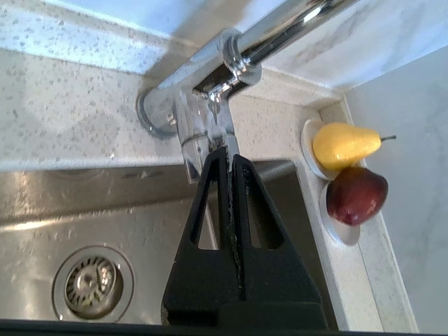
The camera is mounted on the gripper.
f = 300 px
Suppose a depth sensor read the yellow fruit at (345, 143) as exactly as far away as the tap, and the reading for the tap was accurate. Was the reading for the yellow fruit at (345, 143) too high or too low? too low
If the frame stays fixed, which way must the picture move to put the yellow fruit at (345, 143) in the centre, left or right? left
In a depth visualization where nearer surfaces are drawn brighter, which would appear brighter, the tap or the yellow fruit at (345, 143)? the tap
In a copy of this image mirrored left-to-right, is the yellow fruit at (345, 143) to the left or right of the tap? left
